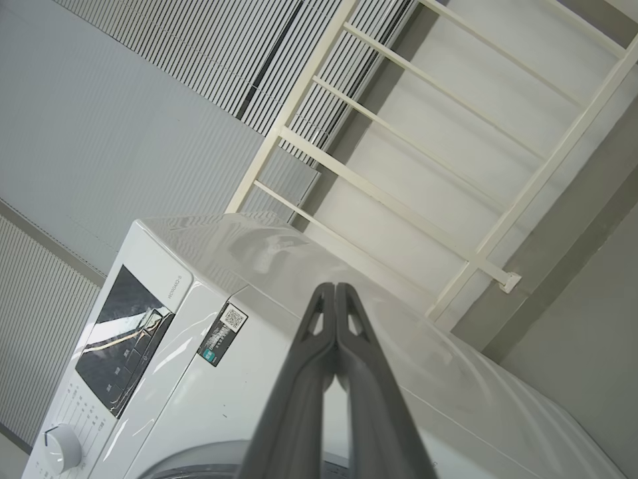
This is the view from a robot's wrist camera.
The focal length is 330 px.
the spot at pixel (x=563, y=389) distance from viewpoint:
771 mm.
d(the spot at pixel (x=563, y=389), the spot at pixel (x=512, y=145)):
673 mm.
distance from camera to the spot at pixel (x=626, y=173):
912 mm.
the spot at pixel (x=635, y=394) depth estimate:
615 mm.
